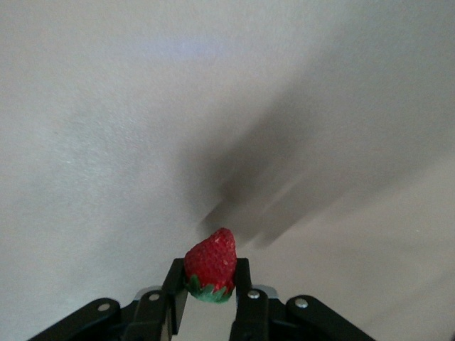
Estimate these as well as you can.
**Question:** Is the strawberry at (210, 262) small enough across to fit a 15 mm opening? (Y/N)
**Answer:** N

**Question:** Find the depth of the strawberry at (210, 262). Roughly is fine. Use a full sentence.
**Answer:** In camera coordinates, the strawberry at (210, 262) has a depth of 6 in.

